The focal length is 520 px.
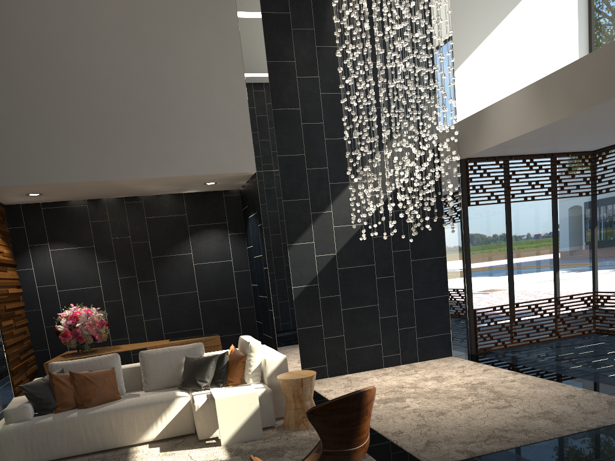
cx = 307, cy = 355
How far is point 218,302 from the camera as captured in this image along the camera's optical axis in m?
7.90

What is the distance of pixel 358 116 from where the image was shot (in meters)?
6.82

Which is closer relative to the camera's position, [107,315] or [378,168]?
[378,168]

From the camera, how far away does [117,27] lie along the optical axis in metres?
5.89

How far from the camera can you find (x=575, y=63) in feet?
17.1

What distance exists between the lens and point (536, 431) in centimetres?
430

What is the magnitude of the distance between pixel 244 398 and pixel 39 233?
14.3 ft

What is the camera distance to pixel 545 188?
7.66 meters

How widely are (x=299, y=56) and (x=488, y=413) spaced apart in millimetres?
4938

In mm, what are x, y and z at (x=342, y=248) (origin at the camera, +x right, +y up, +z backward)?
(475, 1434, -6999)

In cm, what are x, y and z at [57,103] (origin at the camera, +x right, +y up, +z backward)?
(-280, 282, -582)

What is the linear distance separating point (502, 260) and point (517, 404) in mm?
3362

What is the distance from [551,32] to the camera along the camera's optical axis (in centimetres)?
747

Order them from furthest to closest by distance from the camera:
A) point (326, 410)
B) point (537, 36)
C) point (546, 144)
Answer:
point (537, 36) → point (546, 144) → point (326, 410)

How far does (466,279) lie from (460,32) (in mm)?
3344

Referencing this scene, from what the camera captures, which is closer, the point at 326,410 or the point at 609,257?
the point at 326,410

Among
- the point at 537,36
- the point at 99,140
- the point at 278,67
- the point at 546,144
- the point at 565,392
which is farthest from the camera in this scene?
the point at 537,36

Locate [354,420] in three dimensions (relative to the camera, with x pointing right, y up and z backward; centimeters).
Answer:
(24, -33, -262)

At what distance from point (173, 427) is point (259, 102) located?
13.5 feet

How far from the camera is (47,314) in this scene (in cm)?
725

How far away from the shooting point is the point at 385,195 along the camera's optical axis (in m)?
7.07

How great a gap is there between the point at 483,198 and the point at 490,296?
4.69ft

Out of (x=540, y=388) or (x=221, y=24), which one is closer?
(x=540, y=388)
